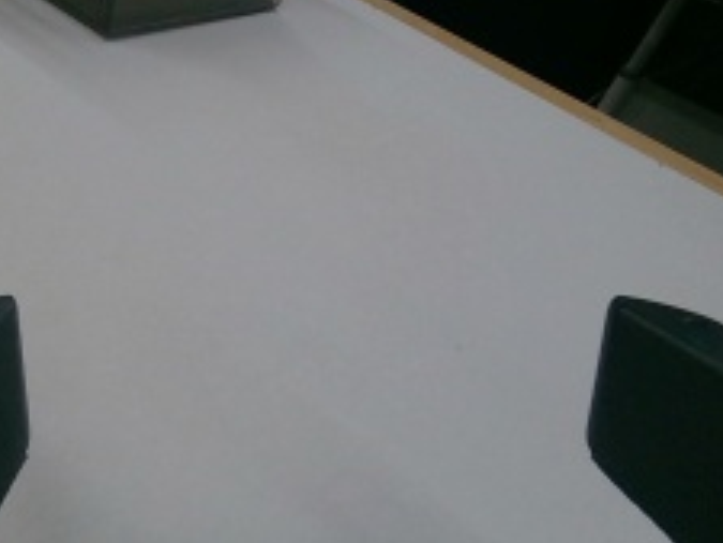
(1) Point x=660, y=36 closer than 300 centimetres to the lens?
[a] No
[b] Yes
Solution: b
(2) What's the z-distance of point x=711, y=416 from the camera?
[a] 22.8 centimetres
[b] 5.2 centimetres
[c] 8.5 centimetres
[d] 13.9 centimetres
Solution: c
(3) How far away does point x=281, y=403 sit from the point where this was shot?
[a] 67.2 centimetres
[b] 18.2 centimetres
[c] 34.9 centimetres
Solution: b
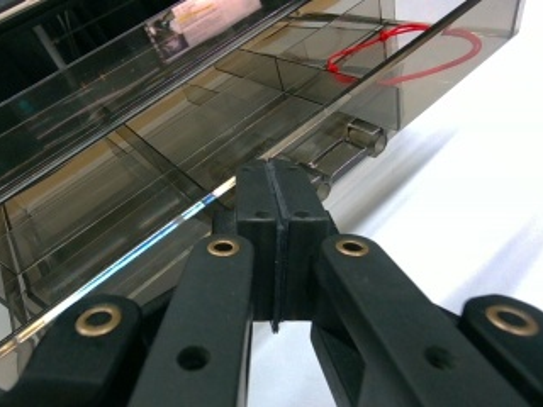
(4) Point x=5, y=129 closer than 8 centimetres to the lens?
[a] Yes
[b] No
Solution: b
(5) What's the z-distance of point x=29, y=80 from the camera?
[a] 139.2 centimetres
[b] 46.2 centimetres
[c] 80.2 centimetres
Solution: a
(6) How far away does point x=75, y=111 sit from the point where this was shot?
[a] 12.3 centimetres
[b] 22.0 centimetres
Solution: b
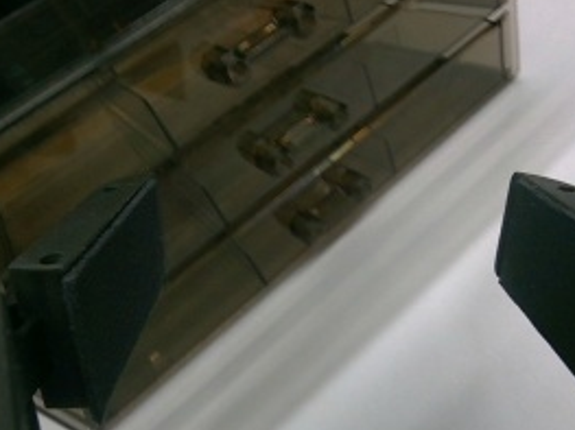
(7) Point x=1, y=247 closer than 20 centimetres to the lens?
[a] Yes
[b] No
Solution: a
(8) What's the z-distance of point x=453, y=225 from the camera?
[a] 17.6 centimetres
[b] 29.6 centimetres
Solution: a
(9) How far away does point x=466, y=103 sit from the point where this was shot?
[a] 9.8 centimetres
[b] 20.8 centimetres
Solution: b
